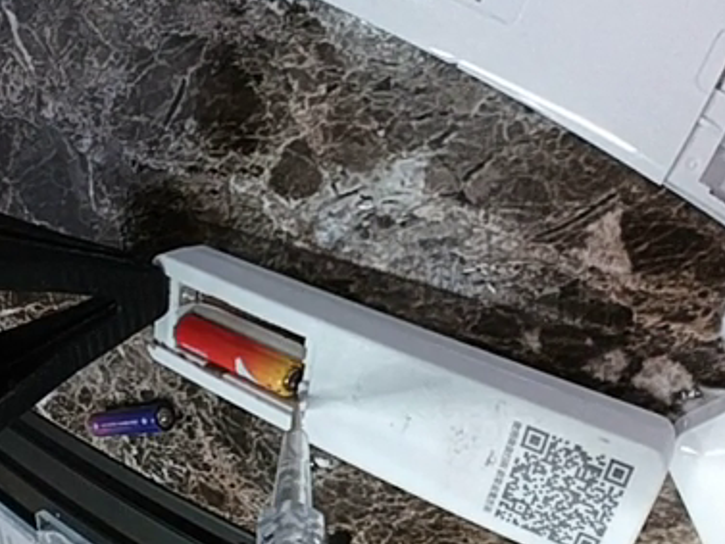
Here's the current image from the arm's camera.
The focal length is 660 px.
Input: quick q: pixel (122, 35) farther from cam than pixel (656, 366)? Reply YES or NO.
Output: YES
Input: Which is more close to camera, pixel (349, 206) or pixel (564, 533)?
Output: Pixel (564, 533).
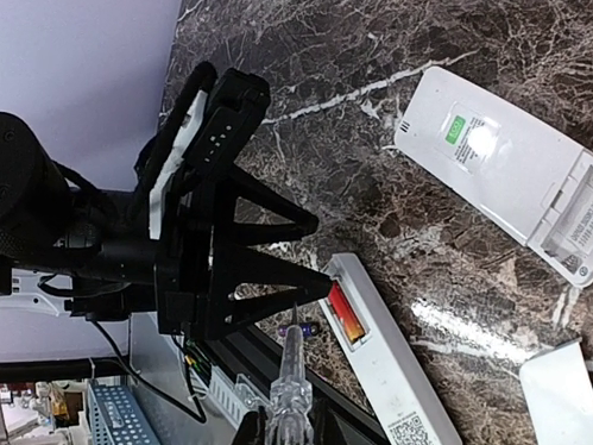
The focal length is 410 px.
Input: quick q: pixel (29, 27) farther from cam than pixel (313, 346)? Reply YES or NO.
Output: YES
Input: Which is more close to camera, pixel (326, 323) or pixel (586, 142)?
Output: Pixel (586, 142).
